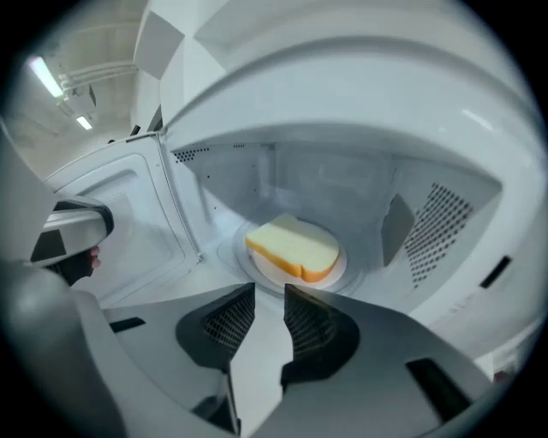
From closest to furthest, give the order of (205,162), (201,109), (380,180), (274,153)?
(201,109)
(205,162)
(380,180)
(274,153)

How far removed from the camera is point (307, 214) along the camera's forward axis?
1.092ft

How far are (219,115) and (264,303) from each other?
24.7cm

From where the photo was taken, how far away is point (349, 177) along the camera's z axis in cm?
25.9

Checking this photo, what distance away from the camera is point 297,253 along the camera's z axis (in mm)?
171

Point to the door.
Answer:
(128, 222)

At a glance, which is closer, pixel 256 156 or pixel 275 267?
pixel 275 267

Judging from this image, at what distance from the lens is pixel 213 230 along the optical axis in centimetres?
24.6

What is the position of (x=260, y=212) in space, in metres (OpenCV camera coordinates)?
(-0.035, -0.016, 0.340)

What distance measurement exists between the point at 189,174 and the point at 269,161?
21.6cm

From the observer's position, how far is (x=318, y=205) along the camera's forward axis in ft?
1.088

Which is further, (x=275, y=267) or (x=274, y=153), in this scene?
(x=274, y=153)

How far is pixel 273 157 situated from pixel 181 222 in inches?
10.92

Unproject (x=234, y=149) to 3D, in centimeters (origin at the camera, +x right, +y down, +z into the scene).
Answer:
(-7.8, -13.6, 22.9)

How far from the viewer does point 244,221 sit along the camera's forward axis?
1.007ft

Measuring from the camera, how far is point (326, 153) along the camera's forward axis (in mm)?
269

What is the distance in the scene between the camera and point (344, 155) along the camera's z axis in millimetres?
247

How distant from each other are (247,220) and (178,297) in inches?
8.77

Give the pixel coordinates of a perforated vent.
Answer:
[436, 230]

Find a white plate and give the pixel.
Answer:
(341, 268)
